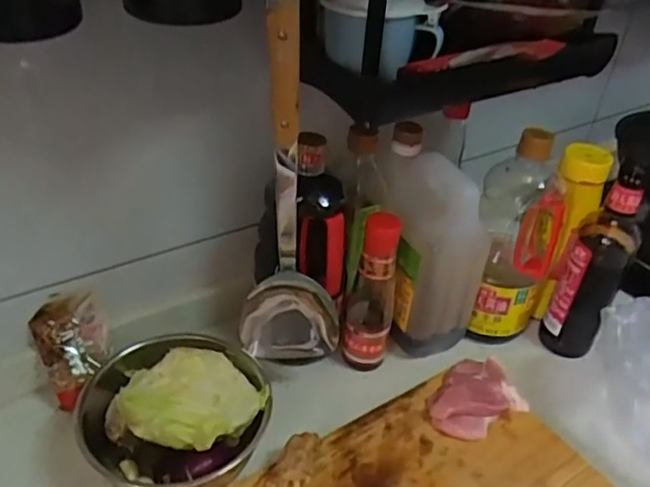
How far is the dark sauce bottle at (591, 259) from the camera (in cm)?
66.3
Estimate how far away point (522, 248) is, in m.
0.627
